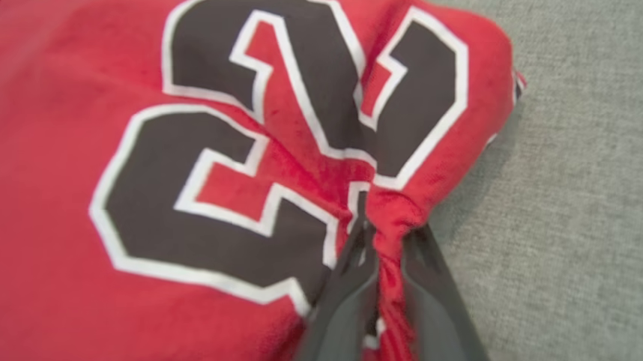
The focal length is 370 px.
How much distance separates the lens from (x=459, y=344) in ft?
0.189

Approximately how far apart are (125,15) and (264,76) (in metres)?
0.041

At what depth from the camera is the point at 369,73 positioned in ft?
0.288

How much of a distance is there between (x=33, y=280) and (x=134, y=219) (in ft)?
0.068

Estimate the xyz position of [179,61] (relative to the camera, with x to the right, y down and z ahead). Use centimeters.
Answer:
(-3.4, -2.9, 9.5)

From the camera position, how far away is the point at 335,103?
0.291 ft

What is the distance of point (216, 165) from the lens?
86 millimetres

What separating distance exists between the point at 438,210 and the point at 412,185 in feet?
0.069

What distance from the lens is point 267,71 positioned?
0.292ft

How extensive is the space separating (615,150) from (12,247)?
14.0cm

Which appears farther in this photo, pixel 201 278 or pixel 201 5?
pixel 201 5

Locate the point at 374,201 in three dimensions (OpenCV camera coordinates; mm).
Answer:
(12, 5, 85)

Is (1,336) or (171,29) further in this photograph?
(171,29)

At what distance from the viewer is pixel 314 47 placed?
88 millimetres

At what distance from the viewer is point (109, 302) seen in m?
0.071

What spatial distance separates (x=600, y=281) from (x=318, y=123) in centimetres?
7.3

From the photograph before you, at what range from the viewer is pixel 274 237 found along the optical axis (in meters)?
0.082

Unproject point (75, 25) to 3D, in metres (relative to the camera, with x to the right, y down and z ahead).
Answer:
(-0.061, -0.039, 0.101)

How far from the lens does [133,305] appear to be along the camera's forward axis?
7.0 cm

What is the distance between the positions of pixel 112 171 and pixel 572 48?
13.5 cm
